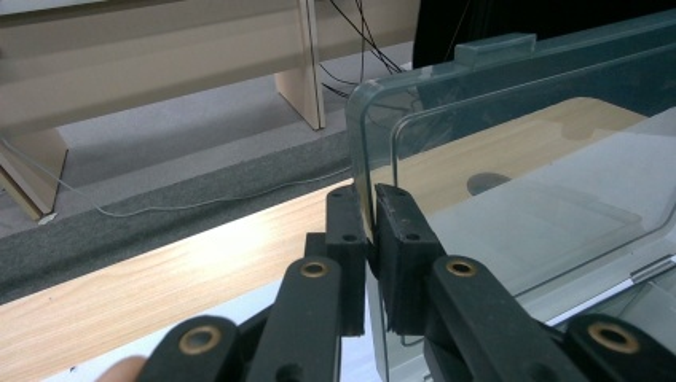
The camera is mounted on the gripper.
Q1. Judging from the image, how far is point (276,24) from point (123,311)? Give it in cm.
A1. About 135.4 cm.

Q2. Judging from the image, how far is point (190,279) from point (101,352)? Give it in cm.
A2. About 7.3 cm.

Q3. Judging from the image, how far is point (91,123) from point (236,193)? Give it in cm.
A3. About 120.0 cm.

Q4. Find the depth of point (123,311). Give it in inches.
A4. About 10.2 in.

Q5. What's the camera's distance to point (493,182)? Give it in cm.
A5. About 16.5 cm.

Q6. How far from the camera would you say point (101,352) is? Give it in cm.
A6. About 23.5 cm.

